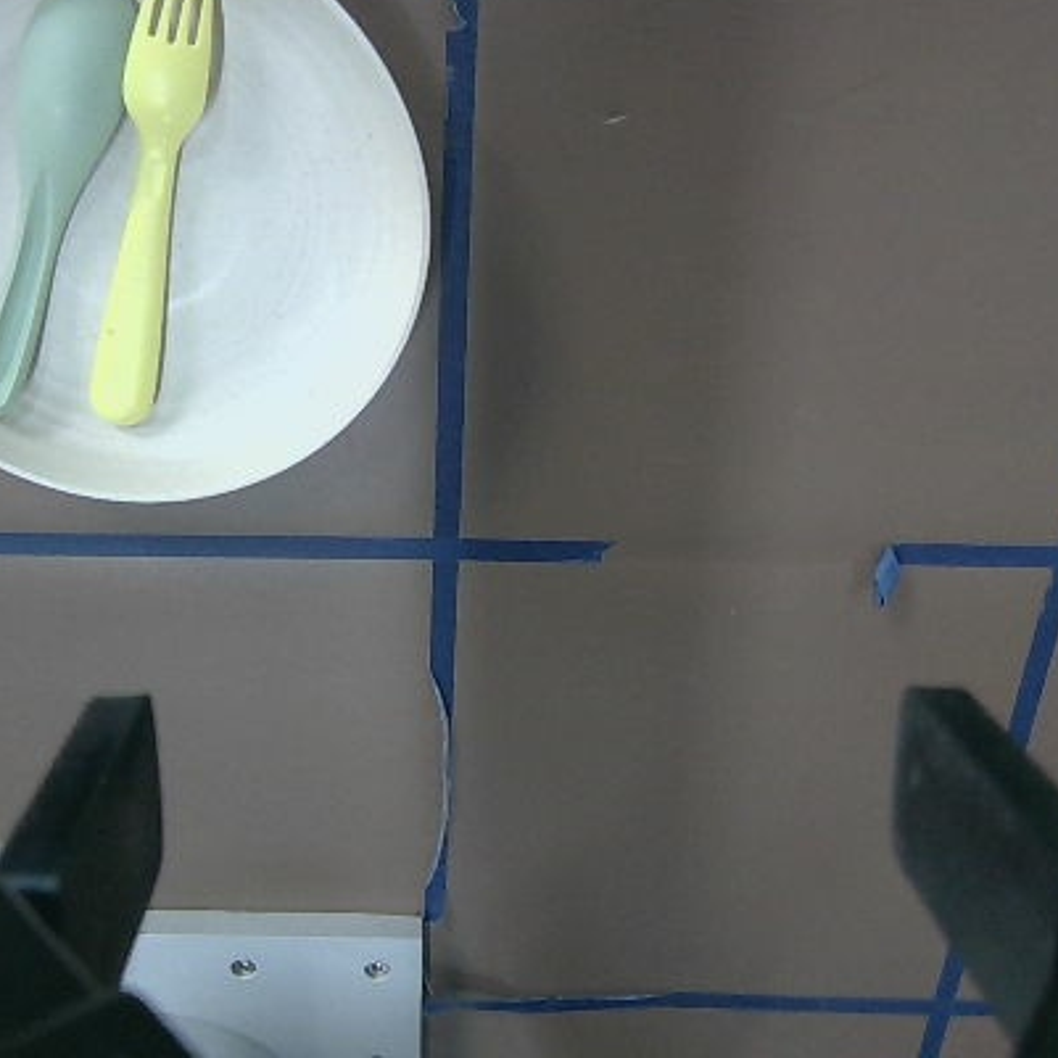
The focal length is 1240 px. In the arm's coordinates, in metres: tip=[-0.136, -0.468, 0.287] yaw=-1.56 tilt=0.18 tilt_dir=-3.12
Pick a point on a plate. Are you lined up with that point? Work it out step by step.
Plate: pixel (304, 201)
Where the gripper would land: (483, 227)
Error right in the image ≈ -0.059 m
Error up in the image ≈ 0.012 m
Image right, in the arm's axes = (cos(yaw), sin(yaw)) = (cos(-1.56), sin(-1.56)) = (0.011, -1.000)
Image up, in the arm's axes = (-sin(yaw), cos(yaw)) = (1.000, 0.011)
Move = error right · image right + error up · image up = -0.059 · (0.011, -1.000) + 0.012 · (1.000, 0.011) = (0.011, 0.059) m
Target = tip + move = (-0.136, -0.468) + (0.011, 0.059) = (-0.125, -0.409) m
Distance to move = √(0.011² + 0.059²) = 0.060 m
Lined up (within 0.02 m)? 0.060 ≥ 0.02, so no
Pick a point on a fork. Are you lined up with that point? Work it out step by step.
Fork: pixel (170, 54)
Where the gripper would land: (483, 227)
Error right in the image ≈ -0.094 m
Error up in the image ≈ 0.061 m
Image right, in the arm's axes = (cos(yaw), sin(yaw)) = (cos(-1.56), sin(-1.56)) = (0.011, -1.000)
Image up, in the arm's axes = (-sin(yaw), cos(yaw)) = (1.000, 0.011)
Move = error right · image right + error up · image up = -0.094 · (0.011, -1.000) + 0.061 · (1.000, 0.011) = (0.060, 0.095) m
Target = tip + move = (-0.136, -0.468) + (0.060, 0.095) = (-0.076, -0.373) m
Distance to move = √(0.060² + 0.095²) = 0.112 m
Lined up (within 0.02 m)? 0.112 ≥ 0.02, so no
